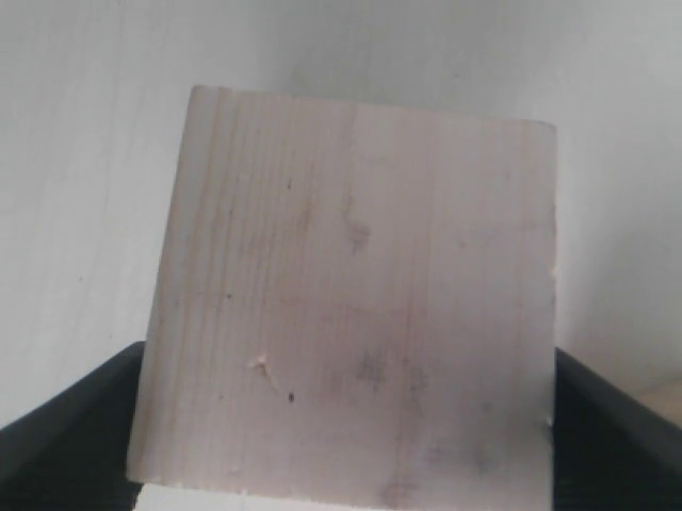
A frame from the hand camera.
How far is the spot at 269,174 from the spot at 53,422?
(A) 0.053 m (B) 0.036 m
(A) 0.053 m
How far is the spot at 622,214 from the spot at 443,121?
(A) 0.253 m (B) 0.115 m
(B) 0.115 m
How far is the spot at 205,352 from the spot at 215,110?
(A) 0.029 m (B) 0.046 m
(B) 0.046 m
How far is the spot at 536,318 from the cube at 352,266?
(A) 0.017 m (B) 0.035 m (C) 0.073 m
(B) 0.035 m
